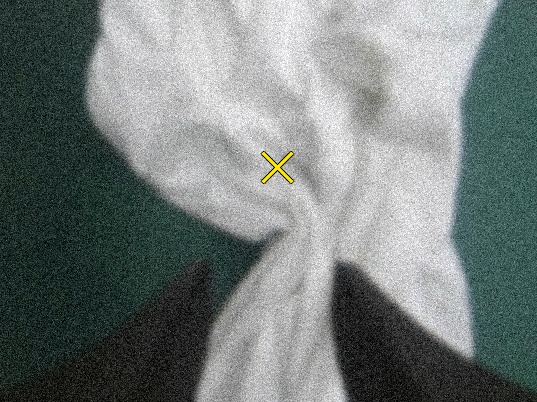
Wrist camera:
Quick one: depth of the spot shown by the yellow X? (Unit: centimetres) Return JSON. {"result_cm": 24.1}
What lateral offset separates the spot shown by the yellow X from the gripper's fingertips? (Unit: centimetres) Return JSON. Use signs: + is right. {"right_cm": 0.4}
